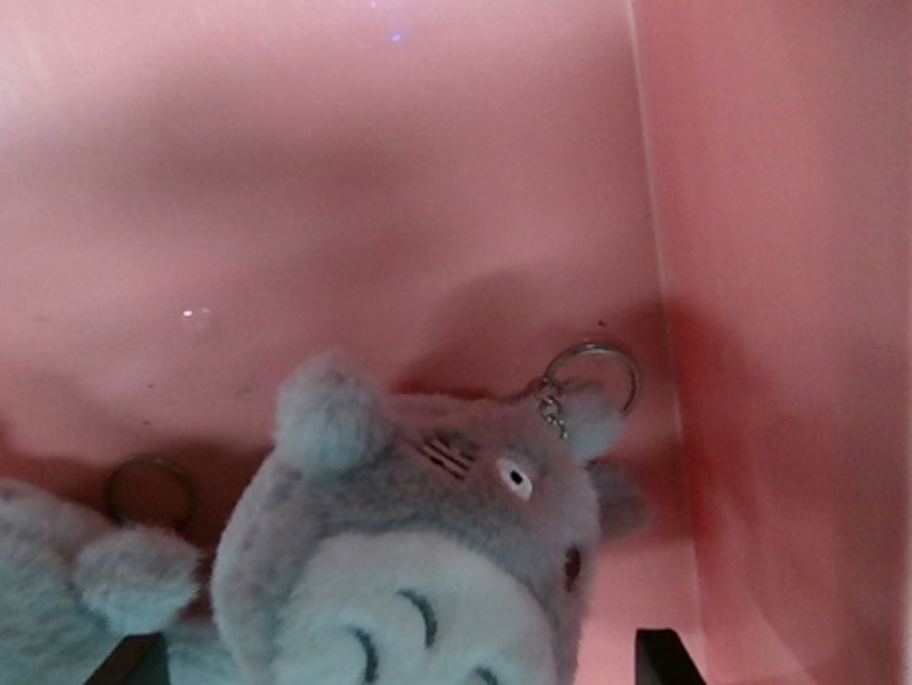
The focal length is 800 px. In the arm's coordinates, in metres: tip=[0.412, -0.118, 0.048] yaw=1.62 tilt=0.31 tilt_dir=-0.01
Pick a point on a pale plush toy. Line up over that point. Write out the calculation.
Pale plush toy: pixel (405, 560)
Going straight down, the gripper lands at: (401, 646)
Gap right in the picture ≈ 0.002 m
Gap up in the picture ≈ 0.027 m
Picture right, in the arm's axes = (cos(yaw), sin(yaw)) = (cos(1.62), sin(1.62)) = (-0.049, 0.999)
Picture up, in the arm's axes = (-sin(yaw), cos(yaw)) = (-0.999, -0.049)
Move = gap right · picture right + gap up · picture up = 0.002 · (-0.049, 0.999) + 0.027 · (-0.999, -0.049) = (-0.027, 0.001) m
New position = tip + move = (0.412, -0.118) + (-0.027, 0.001) = (0.385, -0.117) m
Distance to move = √((-0.027)² + 0.001²) = 0.027 m
Lined up before moving (within 0.02 m)? 0.027 ≥ 0.02, so no
